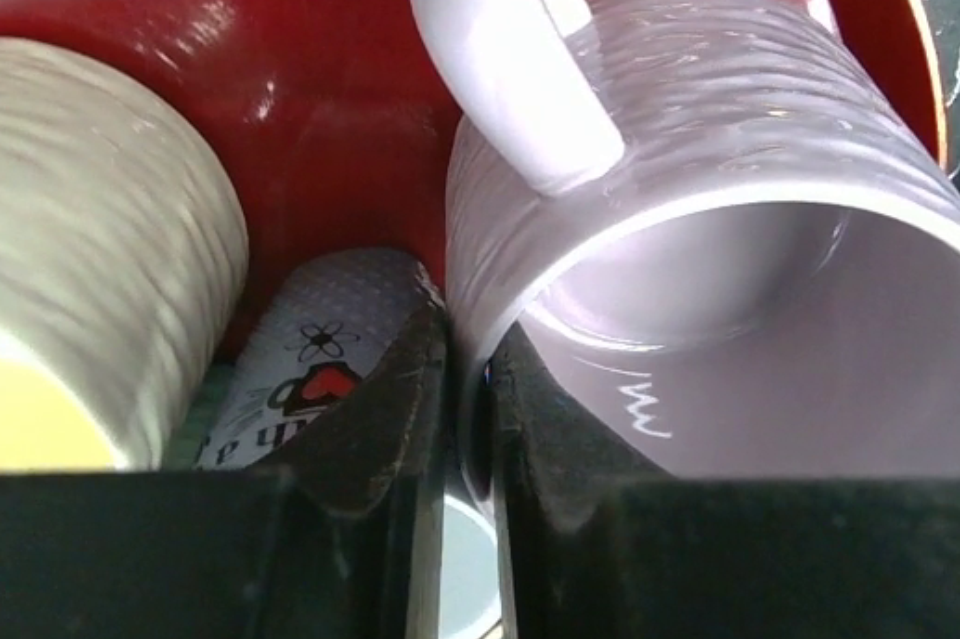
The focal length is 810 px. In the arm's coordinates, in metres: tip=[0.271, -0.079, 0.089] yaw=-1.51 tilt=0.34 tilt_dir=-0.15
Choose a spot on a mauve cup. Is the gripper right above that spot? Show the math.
Mauve cup: pixel (717, 233)
Spot straight below the gripper: (468, 327)
Gap right in the image: about 0.061 m
Gap up in the image: about -0.006 m (measured in the arm's xy plane; from this camera angle, the point appears above the landing spot)
Image right, in the arm's axes = (cos(yaw), sin(yaw)) = (cos(-1.51), sin(-1.51)) = (0.061, -0.998)
Image up, in the arm's axes = (-sin(yaw), cos(yaw)) = (0.998, 0.061)
Move = gap right * image right + gap up * image up = 0.061 * (0.061, -0.998) + (-0.006) * (0.998, 0.061) = (-0.002, -0.061) m
Goal = tip + move = (0.271, -0.079) + (-0.002, -0.061) = (0.269, -0.140) m
Distance to move = sqrt((-0.002)^2 + (-0.061)^2) = 0.061 m
Lined up (within 0.02 m)? 0.061 >= 0.02, so no
